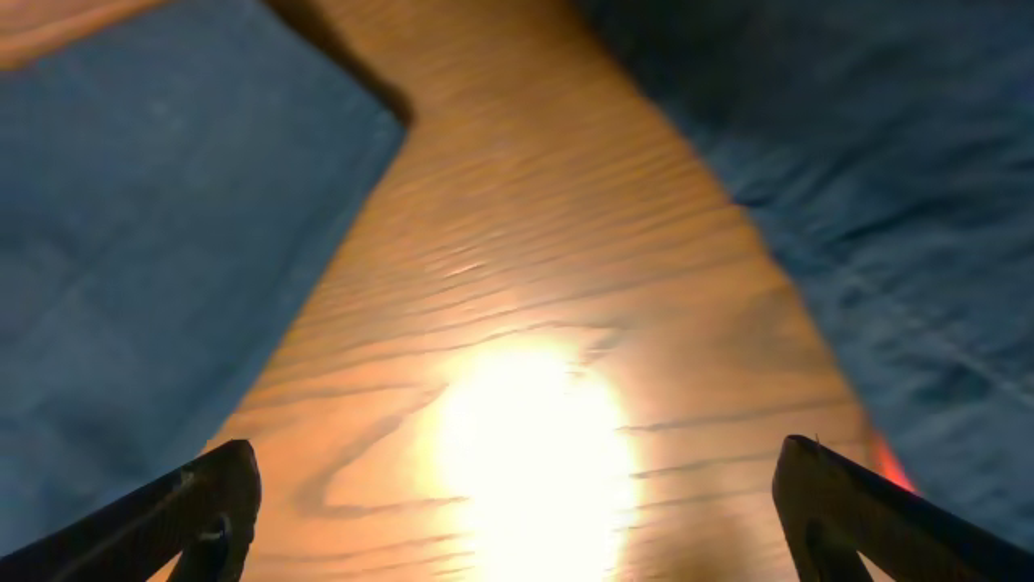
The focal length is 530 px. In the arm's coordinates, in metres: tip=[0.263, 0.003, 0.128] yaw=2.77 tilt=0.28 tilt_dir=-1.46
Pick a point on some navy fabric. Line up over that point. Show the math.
Navy fabric: at (199, 144)
Going straight down, the gripper lands at: (556, 312)
Offset right in the image ~ -0.166 m
Offset up in the image ~ 0.073 m
Image right, in the arm's axes = (cos(yaw), sin(yaw)) = (cos(2.77), sin(2.77)) = (-0.932, 0.363)
Image up, in the arm's axes = (-sin(yaw), cos(yaw)) = (-0.363, -0.932)
Move = offset right * image right + offset up * image up = -0.166 * (-0.932, 0.363) + 0.073 * (-0.363, -0.932) = (0.128, -0.128) m
Target = tip + move = (0.263, 0.003) + (0.128, -0.128) = (0.391, -0.125) m
Distance to move = sqrt(0.128**2 + (-0.128)**2) = 0.181 m
Lined up already (within 0.02 m)? 0.181 >= 0.02, so no
